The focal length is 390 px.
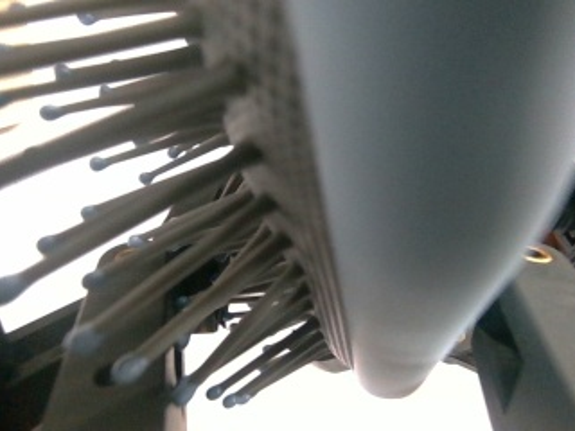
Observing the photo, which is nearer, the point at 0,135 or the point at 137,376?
the point at 137,376

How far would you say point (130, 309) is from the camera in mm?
65

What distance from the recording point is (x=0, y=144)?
222mm

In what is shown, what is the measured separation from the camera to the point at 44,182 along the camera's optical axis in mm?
219

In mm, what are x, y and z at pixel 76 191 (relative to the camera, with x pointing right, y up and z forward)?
(-121, 14, 223)

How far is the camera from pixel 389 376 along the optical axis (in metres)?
0.09

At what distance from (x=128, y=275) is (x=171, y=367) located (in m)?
0.02

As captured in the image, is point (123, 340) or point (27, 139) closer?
point (123, 340)

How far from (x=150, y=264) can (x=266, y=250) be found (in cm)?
2.6

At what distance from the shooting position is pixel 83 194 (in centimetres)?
22.3

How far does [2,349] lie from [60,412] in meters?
0.02

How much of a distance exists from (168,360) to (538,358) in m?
0.06

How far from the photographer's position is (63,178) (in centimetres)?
22.5

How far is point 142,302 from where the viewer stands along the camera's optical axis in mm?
67

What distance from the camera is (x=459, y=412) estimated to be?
22.9cm

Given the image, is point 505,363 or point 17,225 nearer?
point 505,363

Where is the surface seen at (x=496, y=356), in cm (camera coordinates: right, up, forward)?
(3.8, -2.6, 7.0)
